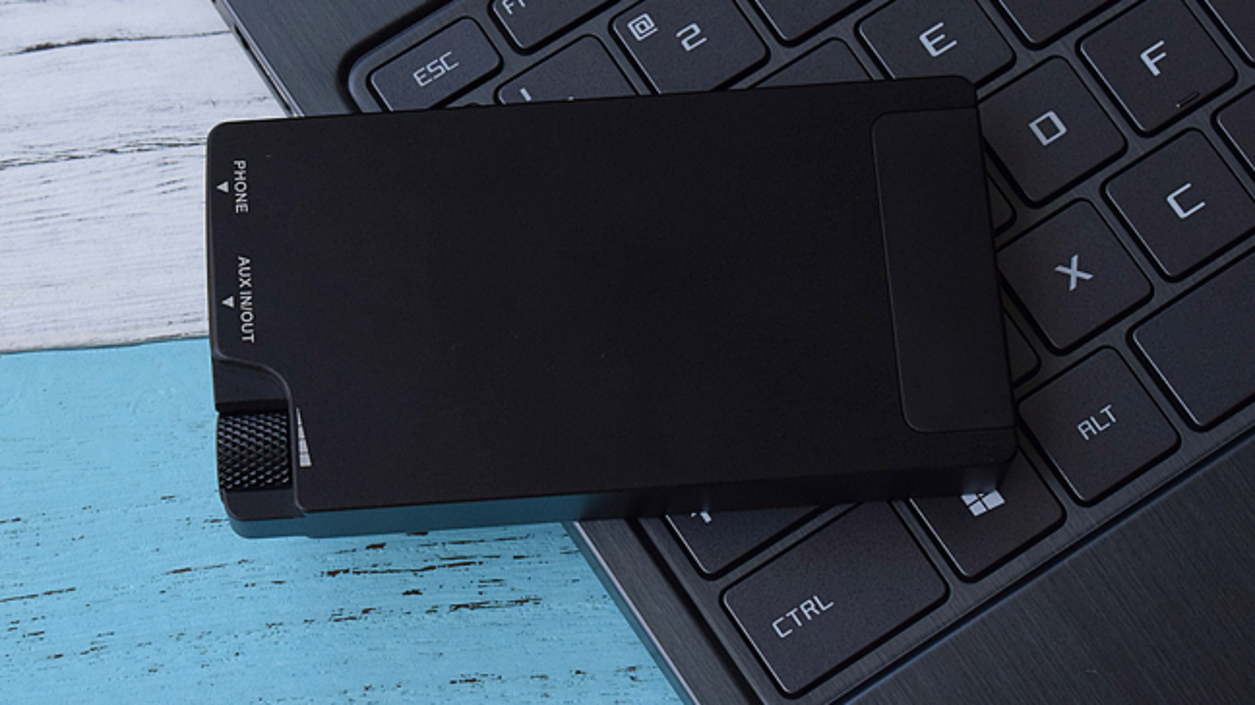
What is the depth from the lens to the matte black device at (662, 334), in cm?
47.2
